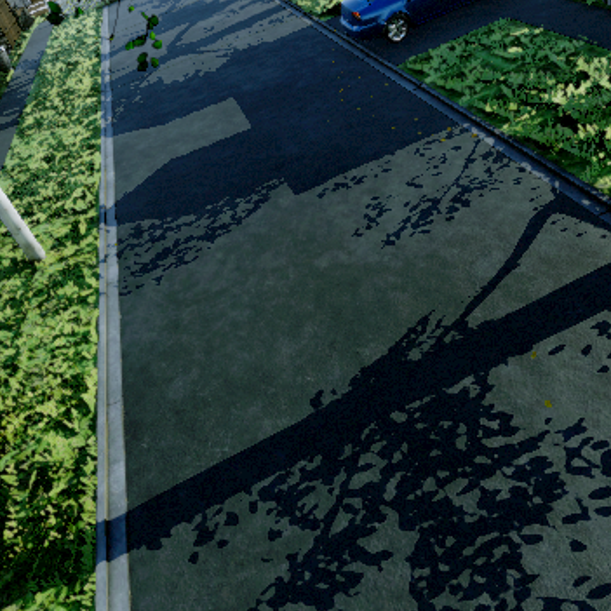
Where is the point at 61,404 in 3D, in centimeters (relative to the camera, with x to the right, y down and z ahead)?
(-326, 131, 719)

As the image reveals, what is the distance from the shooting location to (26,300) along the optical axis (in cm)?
920

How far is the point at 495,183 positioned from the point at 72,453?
22.8 feet

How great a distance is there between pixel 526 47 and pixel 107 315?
32.0ft

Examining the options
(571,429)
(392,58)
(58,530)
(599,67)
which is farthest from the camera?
(392,58)

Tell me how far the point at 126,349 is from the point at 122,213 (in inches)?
164

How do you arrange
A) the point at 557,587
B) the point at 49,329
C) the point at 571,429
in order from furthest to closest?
the point at 49,329 > the point at 571,429 > the point at 557,587

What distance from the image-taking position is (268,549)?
16.9ft

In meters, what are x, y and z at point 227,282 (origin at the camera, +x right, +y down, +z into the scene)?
(-1.21, -0.35, 8.31)

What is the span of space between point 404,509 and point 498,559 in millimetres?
849

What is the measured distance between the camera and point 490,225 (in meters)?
7.83

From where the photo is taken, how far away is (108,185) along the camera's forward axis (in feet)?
39.8

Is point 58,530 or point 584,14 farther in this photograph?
point 584,14

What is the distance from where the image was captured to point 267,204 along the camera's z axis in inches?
382

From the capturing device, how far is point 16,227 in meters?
9.57

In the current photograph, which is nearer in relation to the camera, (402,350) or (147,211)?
(402,350)

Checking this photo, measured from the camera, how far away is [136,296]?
8.65 metres

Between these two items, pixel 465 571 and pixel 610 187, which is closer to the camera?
pixel 465 571

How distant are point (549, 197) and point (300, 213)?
12.1ft

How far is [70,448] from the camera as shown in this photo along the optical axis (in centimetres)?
661

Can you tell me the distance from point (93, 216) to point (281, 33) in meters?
9.63

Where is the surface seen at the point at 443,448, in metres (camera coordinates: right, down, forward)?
(1.30, 1.37, 5.49)

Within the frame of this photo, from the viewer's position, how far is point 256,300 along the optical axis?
784 cm
